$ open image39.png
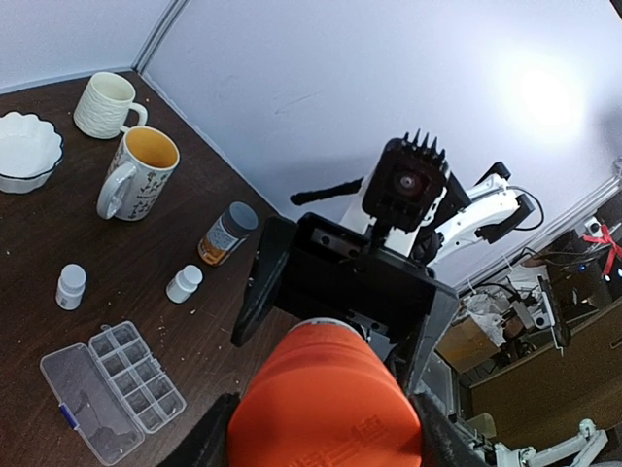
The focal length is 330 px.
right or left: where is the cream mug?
left
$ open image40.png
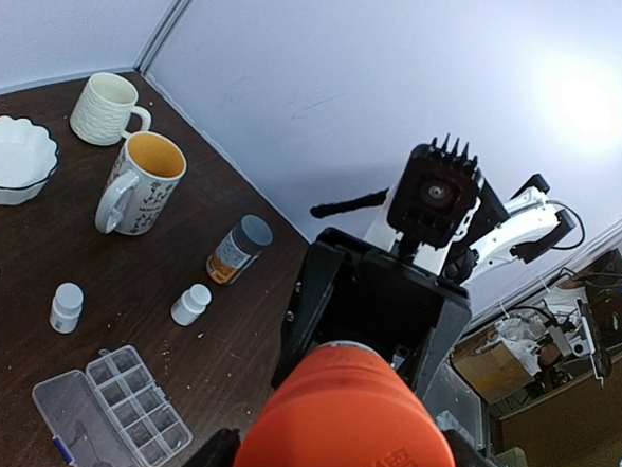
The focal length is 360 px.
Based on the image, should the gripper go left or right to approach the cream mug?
left
